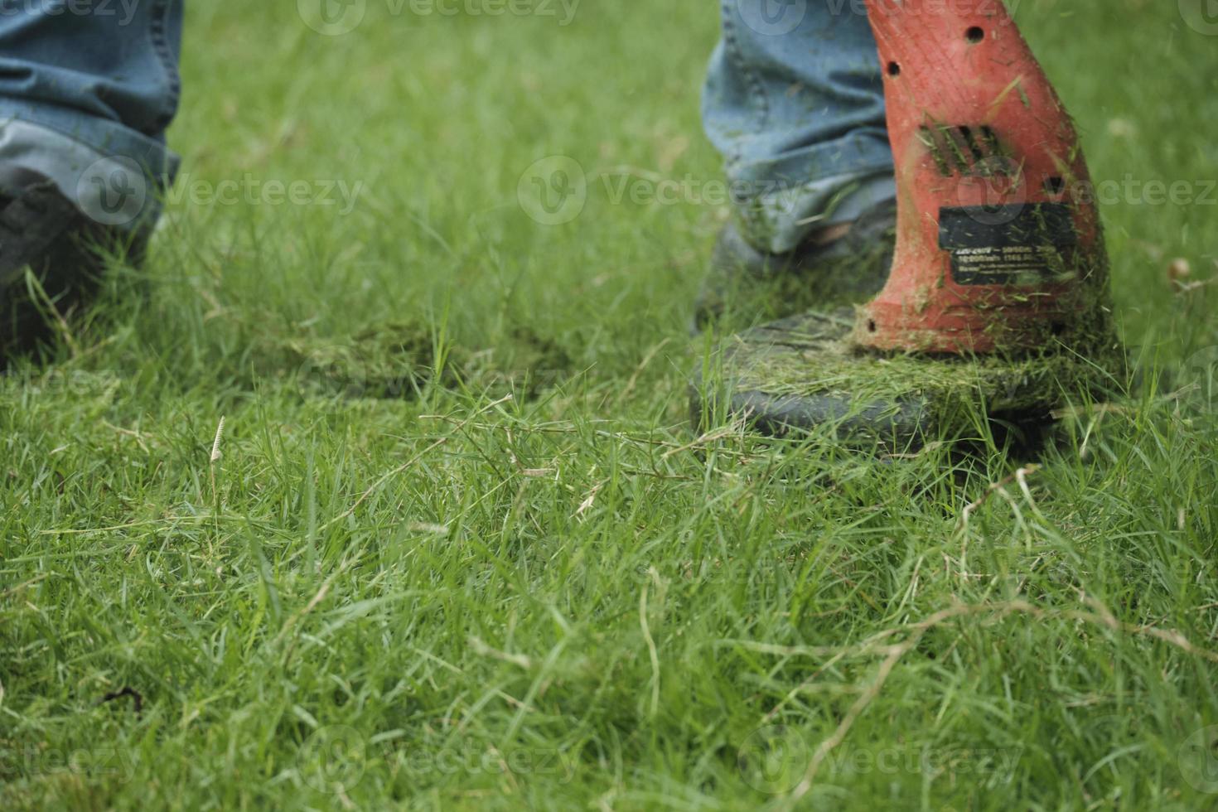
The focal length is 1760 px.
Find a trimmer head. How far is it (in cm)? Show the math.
Location: (877, 385)
Edges: (694, 378), (1096, 392)
Span in the image = sqrt((1096 - 694)^2 + (392 - 378)^2) = 402 px
Physical span: about 22.0 cm
Depth = focal length * physical span / span in the image = 1760 * 22.0 / 402 = 96.3 cm
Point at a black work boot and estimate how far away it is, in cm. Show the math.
Location: (798, 272)
Edges: (698, 298), (893, 245)
Span in the image = sqrt((893 - 698)^2 + (298 - 245)^2) = 202 px
Physical span: about 13.8 cm
Depth = focal length * physical span / span in the image = 1760 * 13.8 / 202 = 120.2 cm
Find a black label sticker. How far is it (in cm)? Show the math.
Location: (1007, 243)
Edges: (940, 244), (1077, 243)
Span in the image = sqrt((1077 - 940)^2 + (244 - 243)^2) = 137 px
Physical span: about 7.6 cm
Depth = focal length * physical span / span in the image = 1760 * 7.6 / 137 = 97.6 cm
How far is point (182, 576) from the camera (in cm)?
89.4
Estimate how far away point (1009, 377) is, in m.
0.963
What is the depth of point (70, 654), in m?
0.835
